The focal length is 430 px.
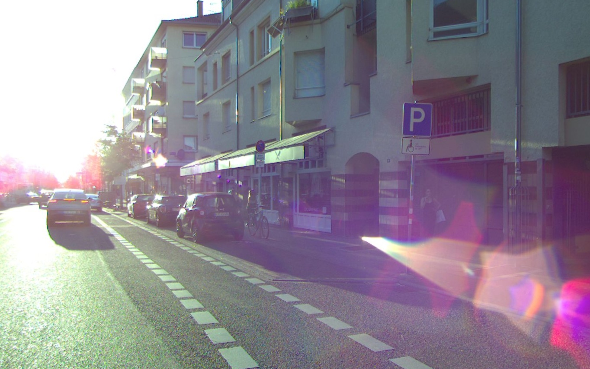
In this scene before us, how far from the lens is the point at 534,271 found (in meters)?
8.14

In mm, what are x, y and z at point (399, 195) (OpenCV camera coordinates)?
(2901, 291, 12280)

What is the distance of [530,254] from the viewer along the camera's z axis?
8862 mm

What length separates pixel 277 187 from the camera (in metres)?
18.2

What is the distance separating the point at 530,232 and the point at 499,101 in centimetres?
270

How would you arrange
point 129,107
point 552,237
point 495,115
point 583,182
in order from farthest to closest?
point 129,107 → point 583,182 → point 495,115 → point 552,237

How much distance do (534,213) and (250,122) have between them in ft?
47.9

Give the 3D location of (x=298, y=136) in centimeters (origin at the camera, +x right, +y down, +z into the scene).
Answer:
(10, -159, 1490)

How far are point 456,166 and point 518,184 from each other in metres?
3.24

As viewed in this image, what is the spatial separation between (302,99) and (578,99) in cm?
846

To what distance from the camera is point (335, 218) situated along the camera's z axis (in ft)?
48.2

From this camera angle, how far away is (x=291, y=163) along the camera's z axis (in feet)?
57.9

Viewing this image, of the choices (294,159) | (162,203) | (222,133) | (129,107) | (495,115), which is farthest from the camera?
(129,107)

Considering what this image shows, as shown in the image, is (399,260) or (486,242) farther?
(486,242)

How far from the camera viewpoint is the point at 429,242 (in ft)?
39.2

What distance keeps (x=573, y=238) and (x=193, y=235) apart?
9.88m

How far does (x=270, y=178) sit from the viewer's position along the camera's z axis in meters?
19.8

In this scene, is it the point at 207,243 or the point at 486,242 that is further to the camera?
the point at 207,243

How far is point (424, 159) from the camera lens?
13.2 metres

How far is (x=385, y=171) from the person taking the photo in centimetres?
1262

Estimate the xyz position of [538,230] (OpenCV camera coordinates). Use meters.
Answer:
(4.75, 0.88, 8.73)

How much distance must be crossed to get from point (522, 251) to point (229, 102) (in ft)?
58.6
